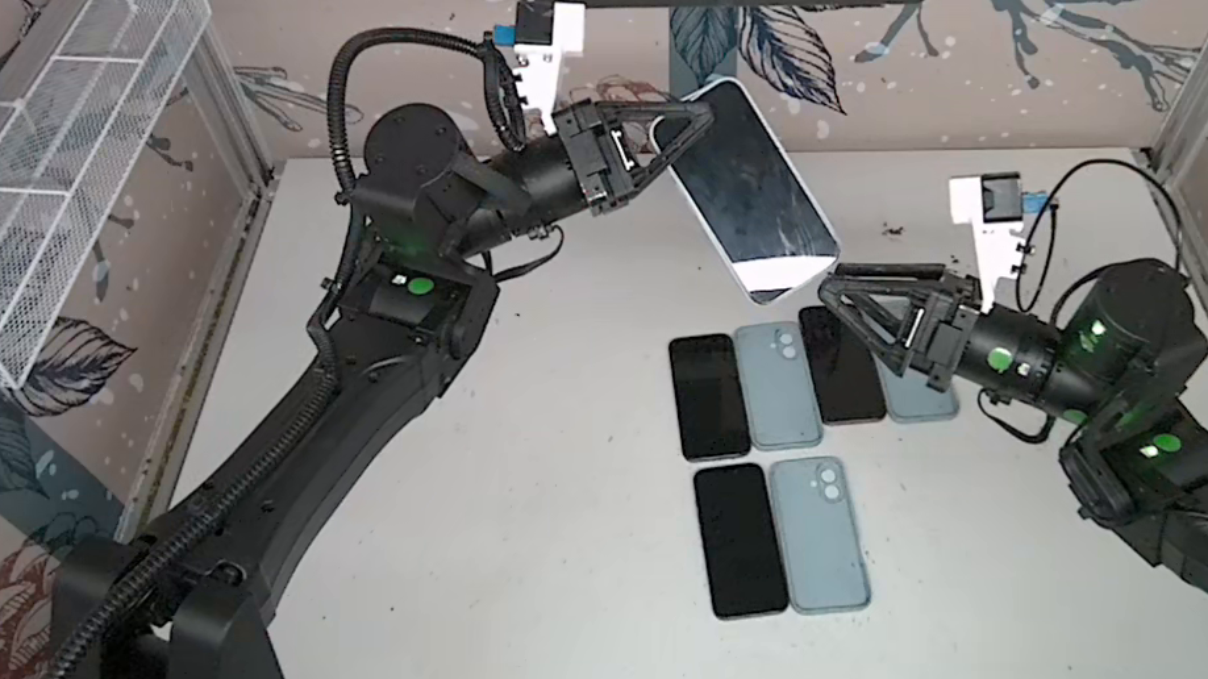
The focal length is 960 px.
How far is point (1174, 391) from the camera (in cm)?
58.7
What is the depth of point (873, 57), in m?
1.193
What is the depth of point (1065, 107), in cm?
124.9
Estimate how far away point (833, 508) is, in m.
0.936
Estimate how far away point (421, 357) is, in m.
0.564
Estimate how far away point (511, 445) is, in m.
1.016
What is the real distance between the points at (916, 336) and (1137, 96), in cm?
78.9
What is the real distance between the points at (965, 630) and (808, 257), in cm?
43.4
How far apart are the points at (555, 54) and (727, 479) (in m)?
0.500
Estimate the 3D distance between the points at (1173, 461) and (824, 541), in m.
0.395
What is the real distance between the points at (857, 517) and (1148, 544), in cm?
37.5
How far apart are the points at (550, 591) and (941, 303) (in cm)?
50.3
